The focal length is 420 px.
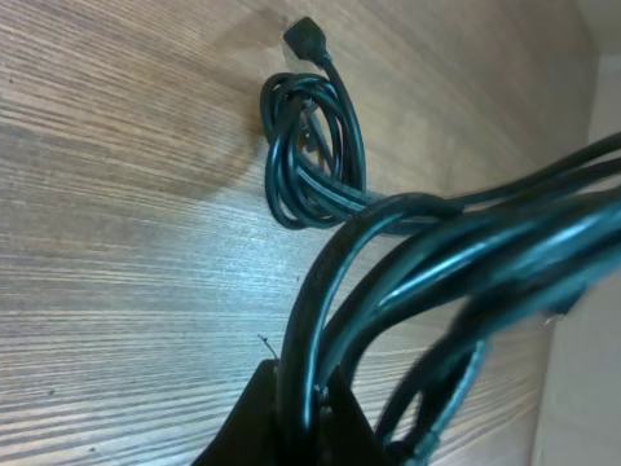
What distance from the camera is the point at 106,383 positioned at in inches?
8.37

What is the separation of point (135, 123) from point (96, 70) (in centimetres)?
2.9

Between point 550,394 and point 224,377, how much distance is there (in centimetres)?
71.0

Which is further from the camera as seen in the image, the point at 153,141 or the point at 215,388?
the point at 215,388

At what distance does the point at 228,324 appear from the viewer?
0.859 ft

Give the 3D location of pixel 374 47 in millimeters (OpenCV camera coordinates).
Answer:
(50, -145, 329)

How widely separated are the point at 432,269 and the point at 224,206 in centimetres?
16.6

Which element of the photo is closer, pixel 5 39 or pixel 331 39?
pixel 5 39

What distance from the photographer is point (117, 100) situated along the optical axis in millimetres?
201

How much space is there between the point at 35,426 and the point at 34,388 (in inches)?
0.74

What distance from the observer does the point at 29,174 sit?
17.9cm

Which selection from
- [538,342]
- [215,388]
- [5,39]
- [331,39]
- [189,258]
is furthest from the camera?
[538,342]

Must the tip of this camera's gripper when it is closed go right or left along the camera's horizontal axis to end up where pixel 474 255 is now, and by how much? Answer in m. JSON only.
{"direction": "right", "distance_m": 0.045}

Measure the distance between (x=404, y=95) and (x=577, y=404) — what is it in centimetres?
66.3

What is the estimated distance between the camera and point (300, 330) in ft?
0.285

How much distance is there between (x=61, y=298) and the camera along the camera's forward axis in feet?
0.634

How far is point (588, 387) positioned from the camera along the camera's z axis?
712 mm

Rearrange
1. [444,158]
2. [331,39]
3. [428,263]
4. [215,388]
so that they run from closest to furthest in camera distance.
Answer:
[428,263], [215,388], [331,39], [444,158]

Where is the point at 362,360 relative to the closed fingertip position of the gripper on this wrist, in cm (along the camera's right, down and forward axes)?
(4.9, 7.6, 26.9)

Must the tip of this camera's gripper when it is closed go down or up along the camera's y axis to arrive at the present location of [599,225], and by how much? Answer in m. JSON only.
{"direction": "up", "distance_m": 0.036}

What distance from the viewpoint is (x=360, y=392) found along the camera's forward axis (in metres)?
0.367

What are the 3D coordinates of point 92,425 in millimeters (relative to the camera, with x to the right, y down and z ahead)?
(-112, 98, 210)

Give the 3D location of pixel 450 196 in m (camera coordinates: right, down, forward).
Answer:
(0.145, -0.038, 0.438)

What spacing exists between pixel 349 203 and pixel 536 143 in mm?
487

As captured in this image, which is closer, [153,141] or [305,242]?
[153,141]

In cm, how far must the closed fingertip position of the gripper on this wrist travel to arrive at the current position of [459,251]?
5.2

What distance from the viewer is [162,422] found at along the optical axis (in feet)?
0.778
